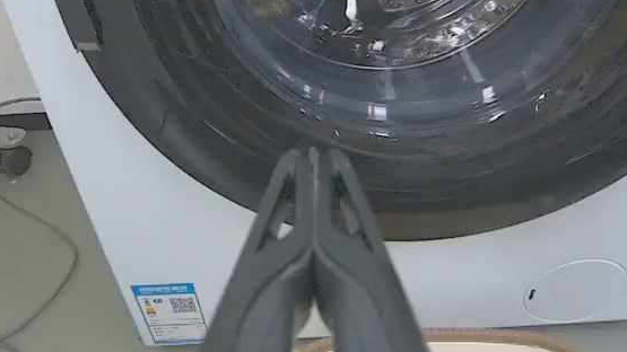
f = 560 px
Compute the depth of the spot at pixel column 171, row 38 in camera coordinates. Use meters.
0.396 meters.
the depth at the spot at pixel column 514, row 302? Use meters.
0.616 meters.
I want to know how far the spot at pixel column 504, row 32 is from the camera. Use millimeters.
446 millimeters.
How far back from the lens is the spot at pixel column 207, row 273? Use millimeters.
583 millimeters.
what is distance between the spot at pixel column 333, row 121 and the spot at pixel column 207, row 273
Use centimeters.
22.5 centimeters.
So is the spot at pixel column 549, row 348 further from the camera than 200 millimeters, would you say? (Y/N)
Y.
